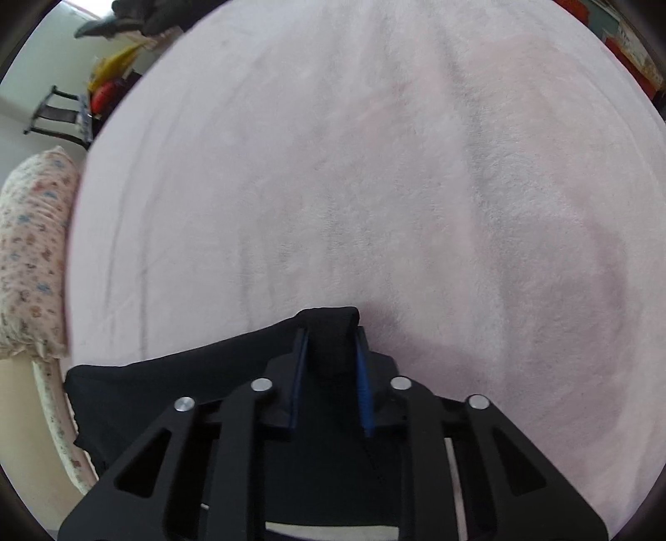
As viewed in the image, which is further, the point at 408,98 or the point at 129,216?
the point at 129,216

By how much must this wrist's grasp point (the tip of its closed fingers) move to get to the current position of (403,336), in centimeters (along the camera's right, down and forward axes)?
(3.5, -0.3, -0.5)

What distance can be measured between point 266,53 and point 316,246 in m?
0.238

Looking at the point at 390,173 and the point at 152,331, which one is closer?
the point at 390,173

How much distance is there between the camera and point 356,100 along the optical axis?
150 millimetres

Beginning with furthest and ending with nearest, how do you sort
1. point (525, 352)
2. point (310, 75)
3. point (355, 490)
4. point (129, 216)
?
1. point (129, 216)
2. point (310, 75)
3. point (355, 490)
4. point (525, 352)

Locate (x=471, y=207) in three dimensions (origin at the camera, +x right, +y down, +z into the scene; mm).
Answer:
(72, -33, 116)

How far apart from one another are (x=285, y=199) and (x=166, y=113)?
0.307 meters

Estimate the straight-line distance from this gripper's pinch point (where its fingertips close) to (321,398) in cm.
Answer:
4.0

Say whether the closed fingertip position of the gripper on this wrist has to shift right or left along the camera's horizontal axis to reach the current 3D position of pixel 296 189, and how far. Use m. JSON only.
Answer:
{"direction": "left", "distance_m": 0.025}

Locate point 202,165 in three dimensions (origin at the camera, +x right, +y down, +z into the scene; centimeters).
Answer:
(-12.2, -9.9, 20.6)

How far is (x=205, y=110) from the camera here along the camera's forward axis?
0.732 ft

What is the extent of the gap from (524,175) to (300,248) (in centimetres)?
13.8

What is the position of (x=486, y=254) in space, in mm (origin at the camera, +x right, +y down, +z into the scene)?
(77, -8, 112)

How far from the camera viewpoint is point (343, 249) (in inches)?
5.59

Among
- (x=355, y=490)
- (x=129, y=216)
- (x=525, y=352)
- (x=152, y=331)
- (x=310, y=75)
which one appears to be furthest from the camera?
(x=129, y=216)

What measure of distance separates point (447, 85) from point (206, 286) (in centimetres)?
22.6

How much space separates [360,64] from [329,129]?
0.069 m

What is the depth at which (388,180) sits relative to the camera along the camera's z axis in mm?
136

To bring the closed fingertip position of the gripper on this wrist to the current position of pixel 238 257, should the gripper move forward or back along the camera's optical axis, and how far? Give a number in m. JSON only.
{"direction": "forward", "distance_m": 0.043}

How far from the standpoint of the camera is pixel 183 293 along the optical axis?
0.194 meters

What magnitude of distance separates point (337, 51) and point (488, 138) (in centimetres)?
15.1

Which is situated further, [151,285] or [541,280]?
[151,285]

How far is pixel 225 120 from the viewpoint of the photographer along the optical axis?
0.667 ft

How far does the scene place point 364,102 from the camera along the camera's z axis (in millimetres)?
147

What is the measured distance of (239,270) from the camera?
0.170m

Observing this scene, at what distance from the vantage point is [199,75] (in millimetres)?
253
